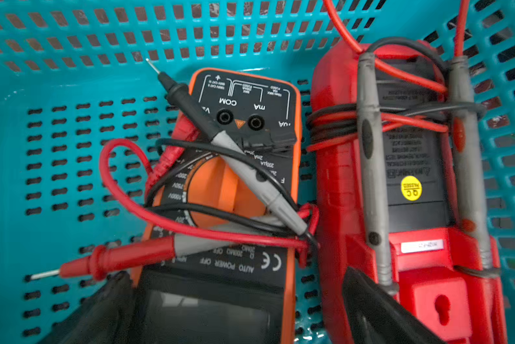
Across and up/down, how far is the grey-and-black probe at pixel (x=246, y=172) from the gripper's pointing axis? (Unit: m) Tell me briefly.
Shift 0.003 m right and 0.035 m up.

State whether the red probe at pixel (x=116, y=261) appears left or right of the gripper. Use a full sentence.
To line up with the red probe at pixel (x=116, y=261), the gripper must shift left.

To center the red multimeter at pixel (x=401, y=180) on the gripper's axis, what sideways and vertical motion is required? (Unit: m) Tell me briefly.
It's 0.088 m right and 0.023 m up.

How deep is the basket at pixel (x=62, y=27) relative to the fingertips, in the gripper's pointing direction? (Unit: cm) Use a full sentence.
The forward distance from the fingertips along the approach axis to the basket at pixel (x=62, y=27) is 7.7 cm.

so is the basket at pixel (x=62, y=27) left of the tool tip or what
yes

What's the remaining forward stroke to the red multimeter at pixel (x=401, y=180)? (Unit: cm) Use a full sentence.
Along the gripper's pointing direction, the red multimeter at pixel (x=401, y=180) lies ahead of the fingertips by 3.7 cm.

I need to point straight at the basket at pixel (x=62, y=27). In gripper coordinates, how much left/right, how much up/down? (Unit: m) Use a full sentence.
It's 0.098 m left and 0.092 m up in the gripper's frame.

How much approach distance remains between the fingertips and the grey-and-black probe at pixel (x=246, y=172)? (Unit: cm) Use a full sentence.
For the fingertips to be even with the grey-and-black probe at pixel (x=246, y=172), the arm must advance 2.5 cm.

